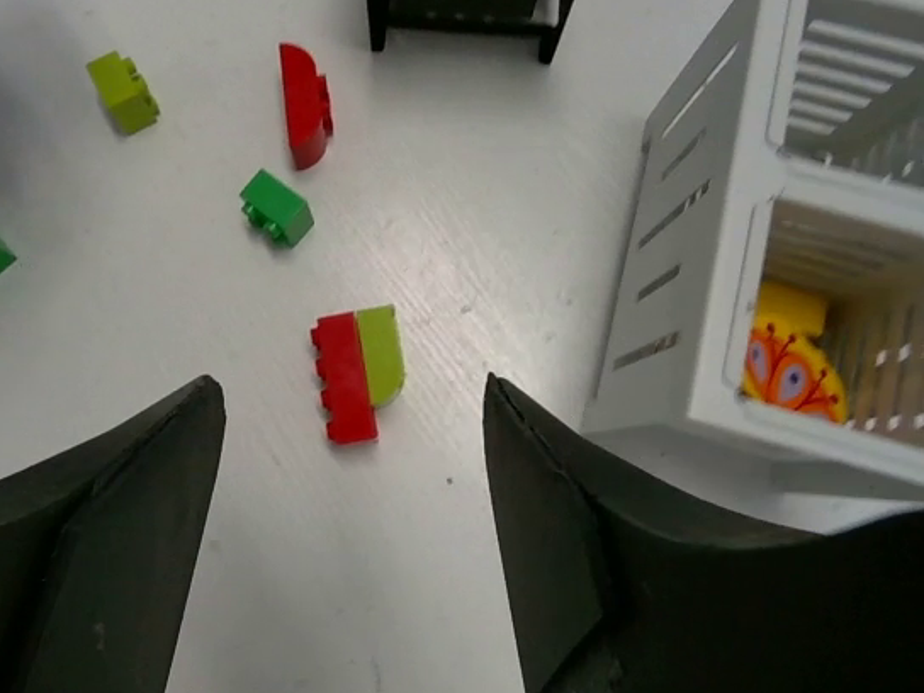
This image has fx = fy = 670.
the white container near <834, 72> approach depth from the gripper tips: 18.9 cm
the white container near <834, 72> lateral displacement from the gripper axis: 20.6 cm to the right
